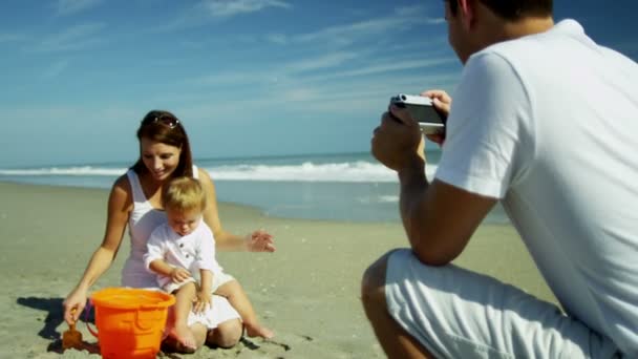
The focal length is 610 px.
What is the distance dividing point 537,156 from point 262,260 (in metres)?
4.86

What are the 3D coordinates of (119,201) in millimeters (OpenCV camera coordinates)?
(-1287, 139, 3955)

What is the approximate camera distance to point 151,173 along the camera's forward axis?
4.06m

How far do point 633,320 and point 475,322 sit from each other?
17.3 inches

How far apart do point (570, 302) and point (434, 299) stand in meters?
0.43

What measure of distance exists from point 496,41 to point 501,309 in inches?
33.2

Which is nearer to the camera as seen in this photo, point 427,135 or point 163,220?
point 427,135

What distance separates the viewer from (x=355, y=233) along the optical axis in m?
7.90

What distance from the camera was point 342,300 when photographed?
4.88 m

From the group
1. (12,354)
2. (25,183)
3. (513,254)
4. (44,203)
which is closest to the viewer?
(12,354)

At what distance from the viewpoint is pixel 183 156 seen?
4.05m

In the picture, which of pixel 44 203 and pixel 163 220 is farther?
pixel 44 203

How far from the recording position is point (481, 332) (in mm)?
1898

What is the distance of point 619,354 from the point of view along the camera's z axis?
71.4 inches

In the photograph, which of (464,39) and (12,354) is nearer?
(464,39)

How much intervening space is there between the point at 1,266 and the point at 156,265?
10.2ft

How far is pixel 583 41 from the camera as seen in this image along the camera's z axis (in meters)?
1.83

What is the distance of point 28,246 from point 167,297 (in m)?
4.53

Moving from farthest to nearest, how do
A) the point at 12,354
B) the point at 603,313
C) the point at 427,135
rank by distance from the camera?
1. the point at 12,354
2. the point at 427,135
3. the point at 603,313

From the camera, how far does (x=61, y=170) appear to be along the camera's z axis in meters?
42.4

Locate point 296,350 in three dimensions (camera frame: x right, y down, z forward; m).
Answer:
(-0.13, 1.01, 3.65)

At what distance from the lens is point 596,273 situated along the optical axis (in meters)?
1.77

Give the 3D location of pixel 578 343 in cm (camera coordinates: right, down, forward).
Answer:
(78, 50, 186)
